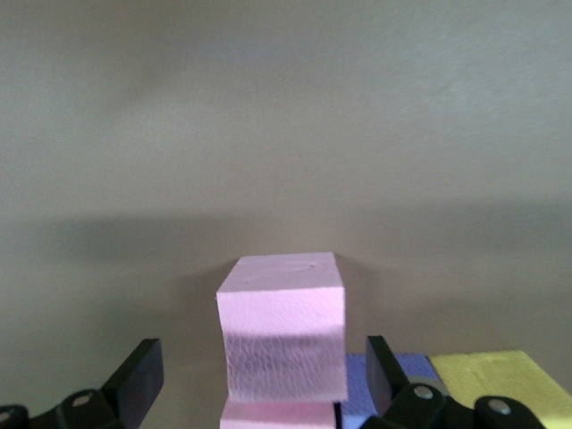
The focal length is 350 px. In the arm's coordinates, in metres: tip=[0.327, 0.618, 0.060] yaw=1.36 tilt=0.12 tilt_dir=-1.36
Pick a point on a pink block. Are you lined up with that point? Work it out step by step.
Pink block: at (281, 336)
Spot straight below the gripper: (267, 335)
Gap right in the picture ≈ 0.007 m
Gap up in the picture ≈ 0.000 m
Picture right, in the arm's axes = (cos(yaw), sin(yaw)) = (cos(1.36), sin(1.36)) = (0.209, 0.978)
Picture up, in the arm's axes = (-sin(yaw), cos(yaw)) = (-0.978, 0.209)
Move = gap right × picture right + gap up × picture up = 0.007 × (0.209, 0.978) + 0.000 × (-0.978, 0.209) = (0.001, 0.007) m
New position = tip + move = (0.327, 0.618) + (0.001, 0.007) = (0.328, 0.625) m
Length of the move = √(0.001² + 0.007²) = 0.007 m
Lined up (within 0.02 m)? 0.007 < 0.02, so yes
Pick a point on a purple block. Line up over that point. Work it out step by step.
Purple block: at (352, 370)
Spot straight below the gripper: (267, 335)
Gap right in the picture ≈ 0.046 m
Gap up in the picture ≈ -0.041 m
Picture right, in the arm's axes = (cos(yaw), sin(yaw)) = (cos(1.36), sin(1.36)) = (0.209, 0.978)
Picture up, in the arm's axes = (-sin(yaw), cos(yaw)) = (-0.978, 0.209)
Move = gap right × picture right + gap up × picture up = 0.046 × (0.209, 0.978) + (-0.041) × (-0.978, 0.209) = (0.050, 0.036) m
New position = tip + move = (0.327, 0.618) + (0.050, 0.036) = (0.377, 0.654) m
Length of the move = √(0.050² + 0.036²) = 0.062 m
Already lined up (within 0.02 m)? 0.062 ≥ 0.02, so no
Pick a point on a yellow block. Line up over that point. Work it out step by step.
Yellow block: at (500, 380)
Spot straight below the gripper: (267, 335)
Gap right in the picture ≈ 0.129 m
Gap up in the picture ≈ -0.041 m
Picture right, in the arm's axes = (cos(yaw), sin(yaw)) = (cos(1.36), sin(1.36)) = (0.209, 0.978)
Picture up, in the arm's axes = (-sin(yaw), cos(yaw)) = (-0.978, 0.209)
Move = gap right × picture right + gap up × picture up = 0.129 × (0.209, 0.978) + (-0.041) × (-0.978, 0.209) = (0.067, 0.118) m
New position = tip + move = (0.327, 0.618) + (0.067, 0.118) = (0.394, 0.736) m
Length of the move = √(0.067² + 0.118²) = 0.136 m
Already lined up (within 0.02 m)? 0.136 ≥ 0.02, so no
